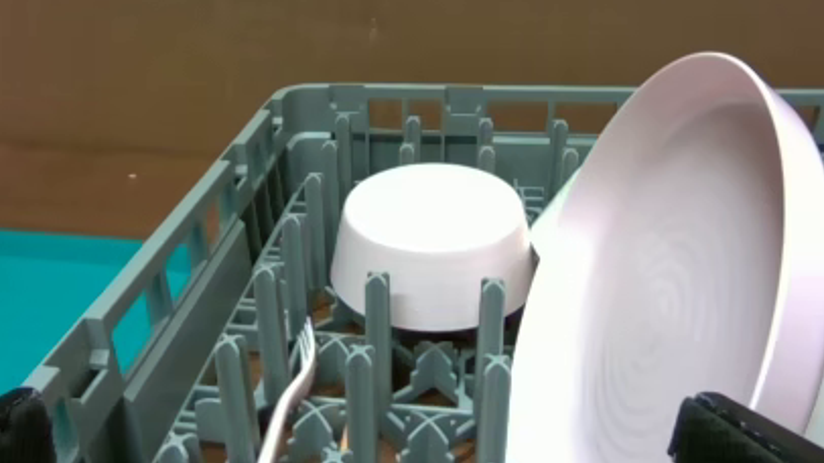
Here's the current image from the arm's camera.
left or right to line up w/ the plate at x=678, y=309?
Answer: right
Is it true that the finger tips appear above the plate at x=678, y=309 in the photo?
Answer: no
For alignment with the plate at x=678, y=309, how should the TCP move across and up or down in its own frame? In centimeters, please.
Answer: 11.4 to the right / 7.0 down
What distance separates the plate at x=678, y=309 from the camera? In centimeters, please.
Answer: 23.9
